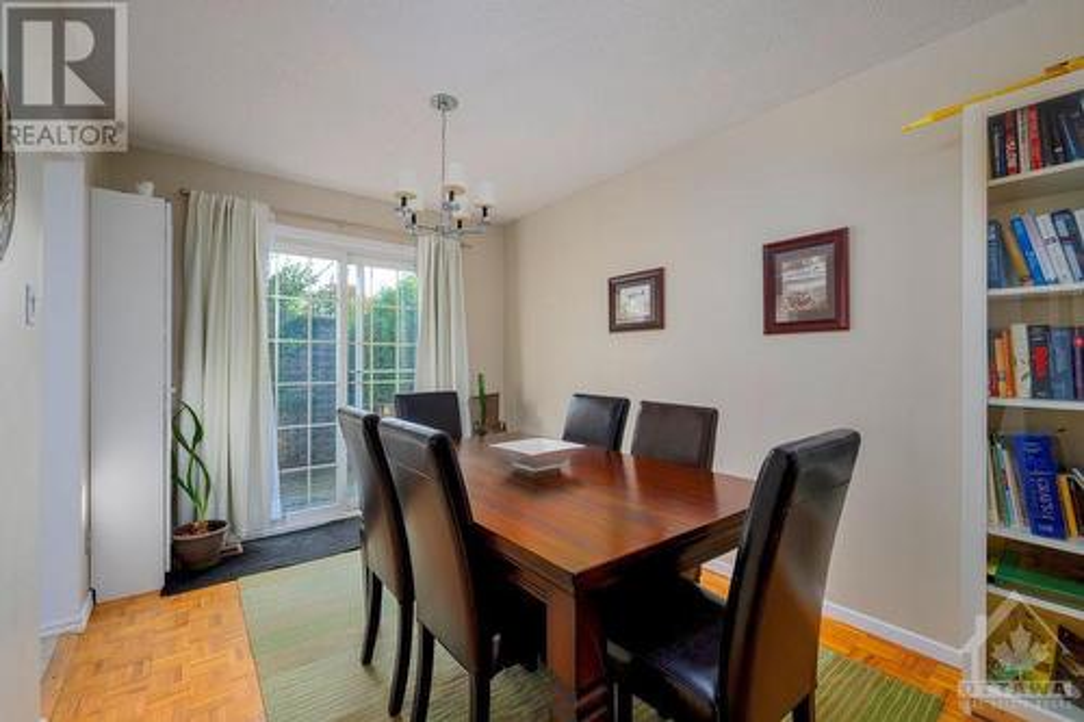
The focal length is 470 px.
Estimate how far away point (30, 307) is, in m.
1.346
